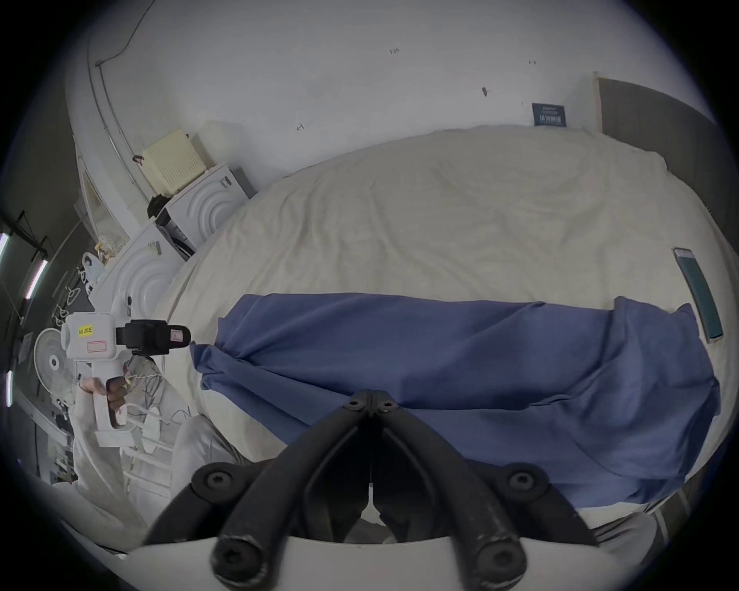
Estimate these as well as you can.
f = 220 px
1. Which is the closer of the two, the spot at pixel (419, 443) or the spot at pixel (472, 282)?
the spot at pixel (419, 443)
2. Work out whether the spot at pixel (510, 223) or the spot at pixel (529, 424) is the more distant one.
the spot at pixel (510, 223)
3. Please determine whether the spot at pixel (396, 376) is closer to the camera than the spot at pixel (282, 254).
yes
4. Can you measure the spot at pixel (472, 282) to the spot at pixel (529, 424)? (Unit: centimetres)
15.3 cm
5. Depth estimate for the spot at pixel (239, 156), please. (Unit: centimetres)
119.3 cm
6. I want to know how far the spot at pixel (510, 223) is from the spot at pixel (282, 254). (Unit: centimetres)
40.4 cm
